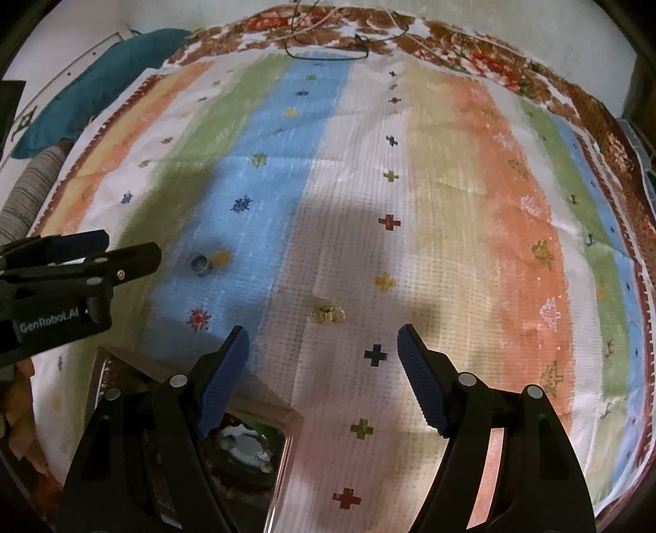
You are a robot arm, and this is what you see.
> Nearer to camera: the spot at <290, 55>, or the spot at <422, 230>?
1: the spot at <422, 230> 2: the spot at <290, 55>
1
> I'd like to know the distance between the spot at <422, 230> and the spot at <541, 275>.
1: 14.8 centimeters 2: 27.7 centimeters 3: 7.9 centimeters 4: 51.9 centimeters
1
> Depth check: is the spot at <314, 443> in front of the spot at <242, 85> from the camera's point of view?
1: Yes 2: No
1
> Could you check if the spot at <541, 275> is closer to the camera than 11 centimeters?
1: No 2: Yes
1
